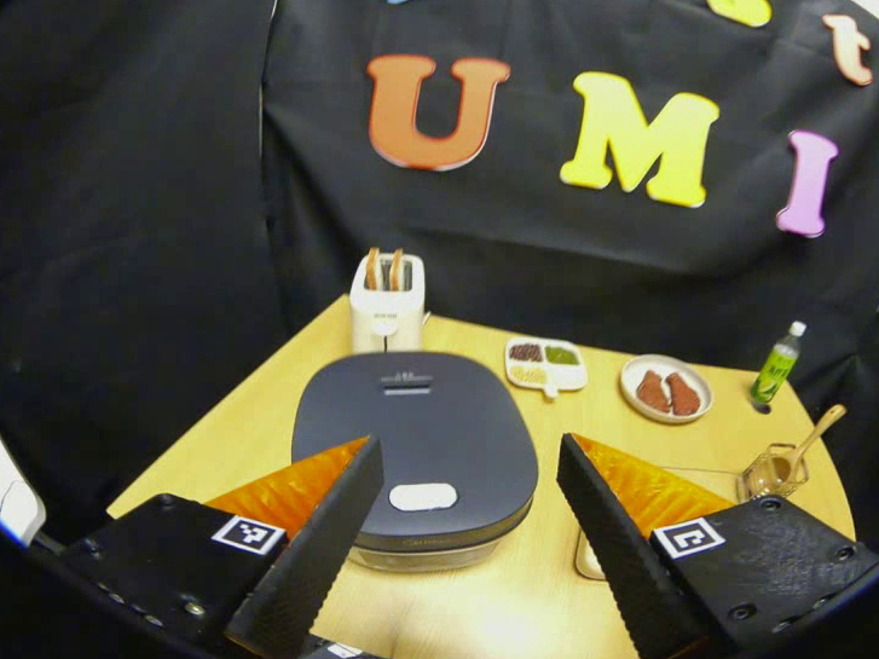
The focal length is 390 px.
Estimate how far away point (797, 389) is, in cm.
69.6
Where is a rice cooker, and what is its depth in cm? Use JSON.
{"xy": [417, 451], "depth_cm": 26.3}
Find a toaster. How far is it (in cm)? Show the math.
Location: (387, 304)
Edge pixels: (350, 301), (423, 301)
Apparent size = 423 − 350 = 73 px
Real size ≈ 11.1 cm
Depth = focal length × real size ÷ apparent size = 390 × 11.1 ÷ 73 = 59.3 cm
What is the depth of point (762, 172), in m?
0.663
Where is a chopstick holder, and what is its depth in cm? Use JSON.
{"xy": [773, 470], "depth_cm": 36.5}
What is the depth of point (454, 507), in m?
0.214
